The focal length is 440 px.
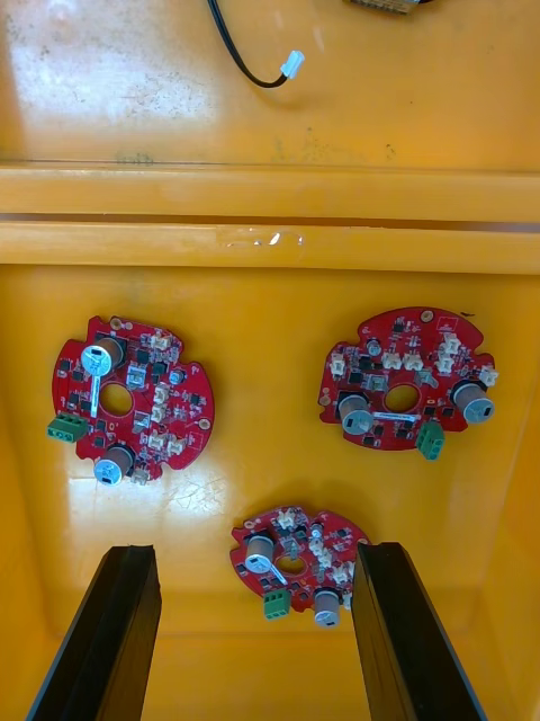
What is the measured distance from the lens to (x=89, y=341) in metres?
0.23

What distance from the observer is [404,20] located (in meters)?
0.19

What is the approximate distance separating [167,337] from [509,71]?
201mm

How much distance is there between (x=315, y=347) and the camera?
0.785 feet

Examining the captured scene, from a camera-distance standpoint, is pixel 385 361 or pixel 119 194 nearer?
pixel 119 194

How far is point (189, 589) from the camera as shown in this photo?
0.30 m

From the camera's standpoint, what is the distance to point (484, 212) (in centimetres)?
15.6

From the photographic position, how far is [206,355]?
0.24m

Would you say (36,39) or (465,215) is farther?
(36,39)

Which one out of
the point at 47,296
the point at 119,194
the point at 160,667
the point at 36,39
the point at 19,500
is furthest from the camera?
the point at 160,667

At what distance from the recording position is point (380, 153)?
20.8 cm

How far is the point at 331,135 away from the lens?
0.673 feet

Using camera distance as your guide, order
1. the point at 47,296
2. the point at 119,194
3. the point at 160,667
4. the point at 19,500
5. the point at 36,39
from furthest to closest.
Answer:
1. the point at 160,667
2. the point at 19,500
3. the point at 47,296
4. the point at 36,39
5. the point at 119,194

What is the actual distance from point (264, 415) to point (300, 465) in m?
0.04

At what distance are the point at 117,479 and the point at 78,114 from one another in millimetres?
181

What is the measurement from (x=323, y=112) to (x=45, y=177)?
12.6cm

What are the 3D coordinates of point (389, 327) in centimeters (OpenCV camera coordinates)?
(6.6, -1.1, 22.3)

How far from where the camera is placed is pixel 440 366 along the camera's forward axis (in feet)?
0.75

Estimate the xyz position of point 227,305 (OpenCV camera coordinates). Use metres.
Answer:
(-0.016, -0.023, 0.230)

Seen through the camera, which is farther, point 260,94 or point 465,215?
point 260,94

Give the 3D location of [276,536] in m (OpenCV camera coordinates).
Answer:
(0.010, 0.116, 0.275)

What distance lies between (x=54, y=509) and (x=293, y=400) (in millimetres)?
165
